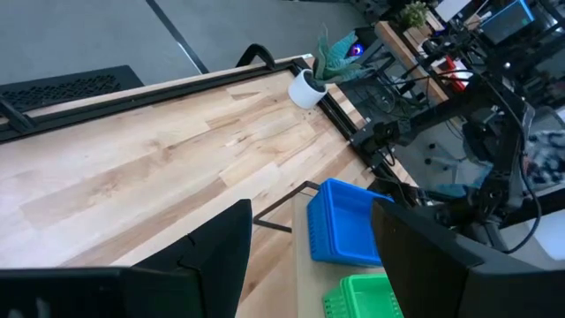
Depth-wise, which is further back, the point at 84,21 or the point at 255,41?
I'd go with the point at 255,41.

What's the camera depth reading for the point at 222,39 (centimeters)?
It's about 219 cm away.

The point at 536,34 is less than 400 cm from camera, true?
yes

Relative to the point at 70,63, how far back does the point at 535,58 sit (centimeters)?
It's 148 cm farther away.

